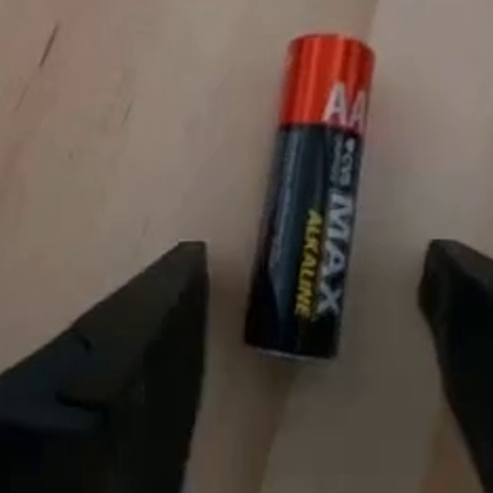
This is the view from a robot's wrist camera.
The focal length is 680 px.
Need the red-banded battery's length.
=> 5 cm.
What depth does the camera see the red-banded battery at?
=> 10 cm.
